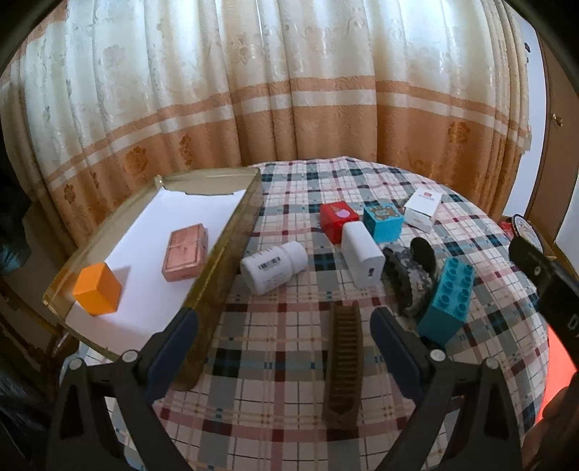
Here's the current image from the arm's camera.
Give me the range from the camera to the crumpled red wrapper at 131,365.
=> This image doesn't seem to have a crumpled red wrapper in it.
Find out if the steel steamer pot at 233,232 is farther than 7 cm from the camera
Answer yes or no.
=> The camera can't see the steel steamer pot from here.
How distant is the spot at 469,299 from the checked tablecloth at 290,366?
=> Roughly 14.6 cm
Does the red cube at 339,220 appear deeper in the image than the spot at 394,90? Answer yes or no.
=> No
